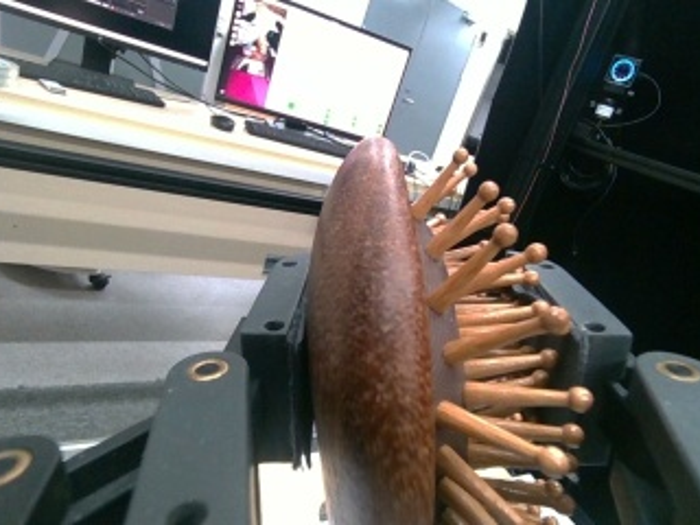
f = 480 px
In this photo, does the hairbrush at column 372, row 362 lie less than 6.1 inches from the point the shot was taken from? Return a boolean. True
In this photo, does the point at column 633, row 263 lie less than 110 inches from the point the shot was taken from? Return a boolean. True
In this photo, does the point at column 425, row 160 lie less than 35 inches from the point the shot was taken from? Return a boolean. False
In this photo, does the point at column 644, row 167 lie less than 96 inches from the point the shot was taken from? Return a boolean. True
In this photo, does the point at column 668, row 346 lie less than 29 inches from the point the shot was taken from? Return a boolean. False
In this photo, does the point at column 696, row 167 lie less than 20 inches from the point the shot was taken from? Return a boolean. False
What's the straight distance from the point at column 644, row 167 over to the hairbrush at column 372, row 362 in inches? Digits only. 51.4
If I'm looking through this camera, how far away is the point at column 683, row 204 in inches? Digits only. 43.7
